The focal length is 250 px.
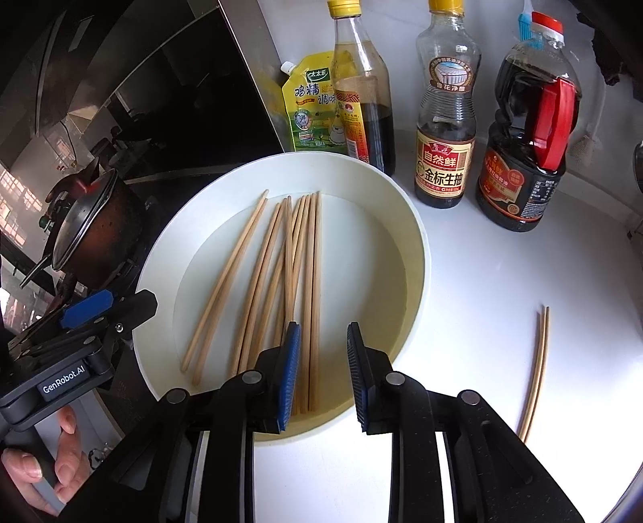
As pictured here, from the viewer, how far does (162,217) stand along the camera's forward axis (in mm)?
351

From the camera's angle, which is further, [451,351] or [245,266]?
[245,266]

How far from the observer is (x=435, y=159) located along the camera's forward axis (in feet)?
0.713

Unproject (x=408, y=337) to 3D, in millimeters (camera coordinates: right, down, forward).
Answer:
(51, 38, 137)

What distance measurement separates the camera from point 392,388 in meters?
0.071

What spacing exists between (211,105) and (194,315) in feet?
1.066

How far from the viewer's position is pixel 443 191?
0.809 feet

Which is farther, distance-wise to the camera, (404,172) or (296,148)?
(296,148)

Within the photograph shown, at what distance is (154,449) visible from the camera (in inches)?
1.77

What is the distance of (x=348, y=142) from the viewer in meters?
0.276

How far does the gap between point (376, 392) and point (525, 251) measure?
0.899ft

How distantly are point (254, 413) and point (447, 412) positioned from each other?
6.3 cm

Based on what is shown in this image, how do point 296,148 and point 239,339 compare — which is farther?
point 296,148

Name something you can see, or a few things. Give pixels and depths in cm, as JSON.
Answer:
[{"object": "plate", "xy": [418, 250], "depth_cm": 17.5}]

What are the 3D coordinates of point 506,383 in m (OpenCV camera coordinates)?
(0.170, 0.101, 0.165)

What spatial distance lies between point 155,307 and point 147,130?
564 millimetres

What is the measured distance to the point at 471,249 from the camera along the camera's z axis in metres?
0.240

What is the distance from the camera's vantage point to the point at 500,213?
0.228 m
